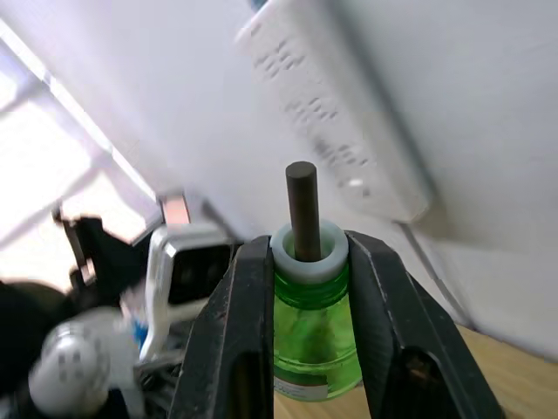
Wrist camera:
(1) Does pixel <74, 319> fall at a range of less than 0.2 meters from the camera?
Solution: No
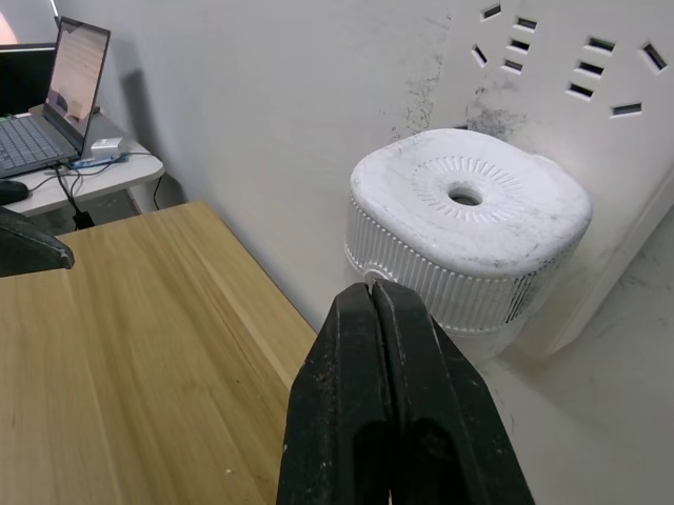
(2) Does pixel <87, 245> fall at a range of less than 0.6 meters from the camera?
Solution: Yes
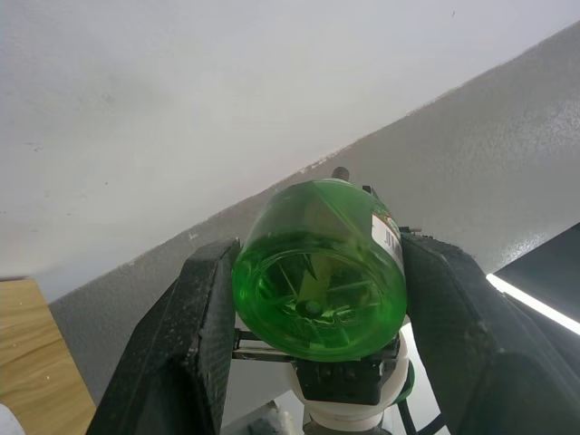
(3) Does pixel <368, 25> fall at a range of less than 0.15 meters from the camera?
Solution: No
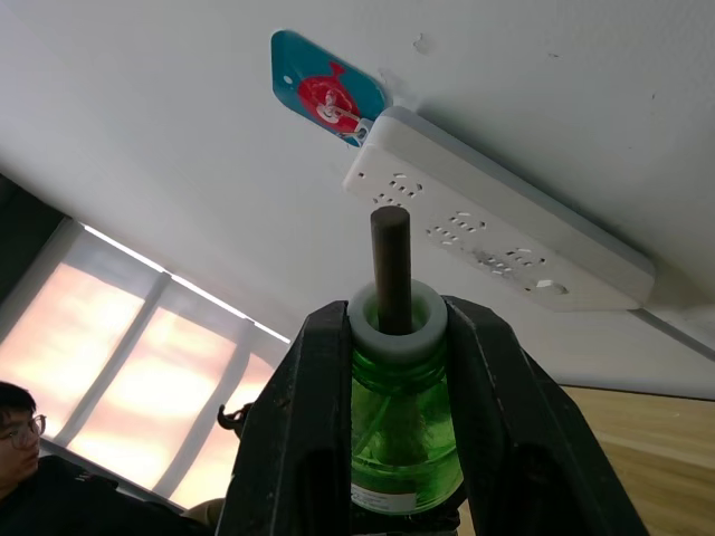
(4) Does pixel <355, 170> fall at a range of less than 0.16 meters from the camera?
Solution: No
